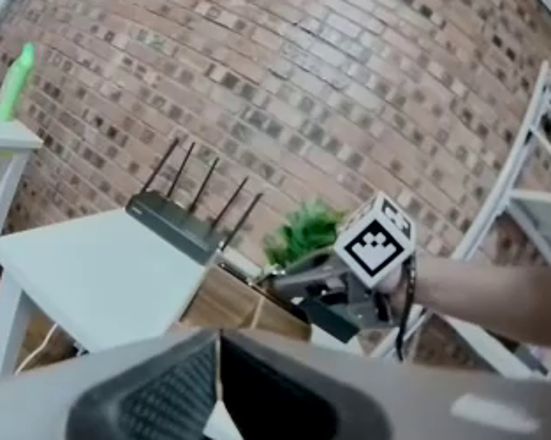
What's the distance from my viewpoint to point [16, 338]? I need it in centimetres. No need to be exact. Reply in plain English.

In camera coordinates, point [16, 338] has a depth of 32cm.

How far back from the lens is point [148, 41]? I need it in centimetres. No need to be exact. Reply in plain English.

The camera sees point [148, 41] at a depth of 72cm.

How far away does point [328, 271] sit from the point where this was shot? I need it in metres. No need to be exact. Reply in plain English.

Relative to the camera, point [328, 271] sits at a depth of 0.34m.

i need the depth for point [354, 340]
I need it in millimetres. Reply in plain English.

The camera sees point [354, 340] at a depth of 826mm.

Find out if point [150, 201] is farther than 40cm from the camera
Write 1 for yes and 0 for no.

1

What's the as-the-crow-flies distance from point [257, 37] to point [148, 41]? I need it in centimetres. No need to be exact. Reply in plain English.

As the crow flies, point [257, 37] to point [148, 41] is 38cm.

